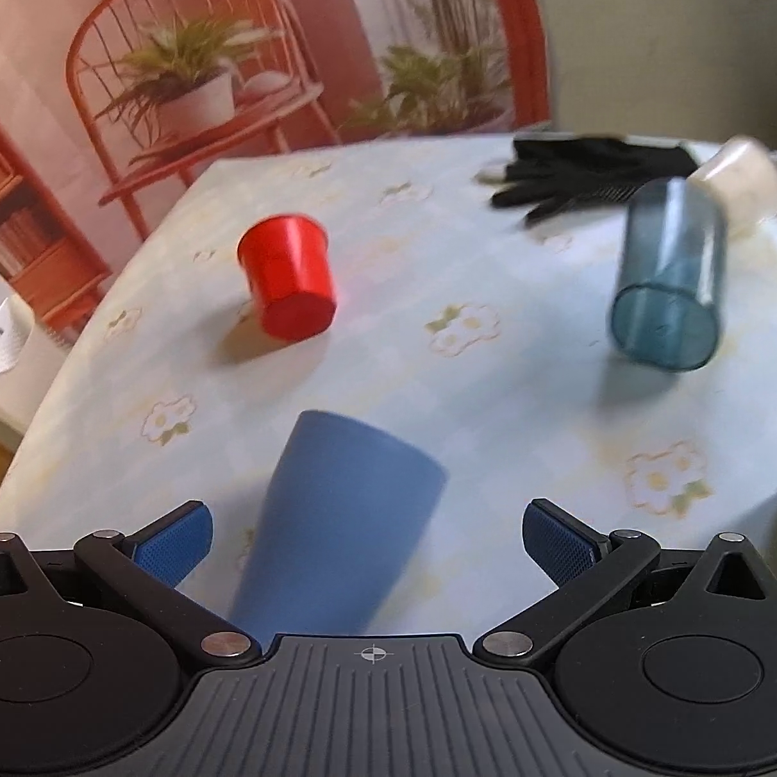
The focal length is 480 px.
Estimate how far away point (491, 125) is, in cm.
90.2
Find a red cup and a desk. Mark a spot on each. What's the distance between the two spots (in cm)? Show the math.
Red cup: at (291, 284), depth ≈ 28.2 cm
Desk: at (518, 393), depth ≈ 25.1 cm
Gap in the image plane ≈ 14.4 cm
Depth gap = 28.2 - 25.1 = 3.1 cm
Total distance = √(gap in the image plane² + depth gap²) = √(14.4² + 3.1²) = 14.7 cm
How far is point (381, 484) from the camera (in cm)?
17.2
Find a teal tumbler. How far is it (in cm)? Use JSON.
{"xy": [669, 277], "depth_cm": 19.2}
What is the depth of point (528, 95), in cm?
86.5
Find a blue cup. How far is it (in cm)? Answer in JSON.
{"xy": [342, 521], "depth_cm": 16.7}
